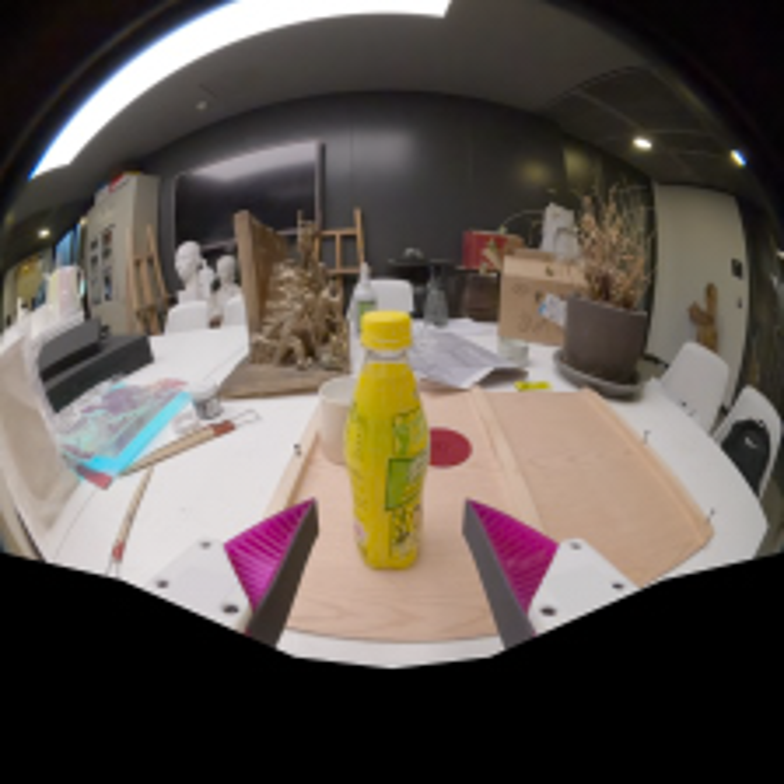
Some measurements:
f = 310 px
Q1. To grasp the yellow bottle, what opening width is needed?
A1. Around 56mm

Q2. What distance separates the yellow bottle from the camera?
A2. Around 190mm

